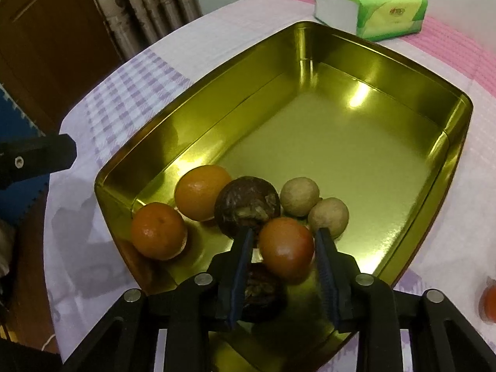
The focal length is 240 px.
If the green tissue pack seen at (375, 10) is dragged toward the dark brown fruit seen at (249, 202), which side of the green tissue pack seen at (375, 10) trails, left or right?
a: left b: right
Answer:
b
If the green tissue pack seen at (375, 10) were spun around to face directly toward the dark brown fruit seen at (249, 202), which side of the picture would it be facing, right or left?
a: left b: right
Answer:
a
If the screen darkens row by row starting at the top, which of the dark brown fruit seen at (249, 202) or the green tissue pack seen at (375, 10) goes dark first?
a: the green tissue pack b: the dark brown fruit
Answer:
a
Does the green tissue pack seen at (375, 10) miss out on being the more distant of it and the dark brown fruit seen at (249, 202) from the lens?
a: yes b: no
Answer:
b
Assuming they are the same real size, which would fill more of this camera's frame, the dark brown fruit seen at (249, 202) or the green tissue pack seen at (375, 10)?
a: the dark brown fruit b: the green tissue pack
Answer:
a
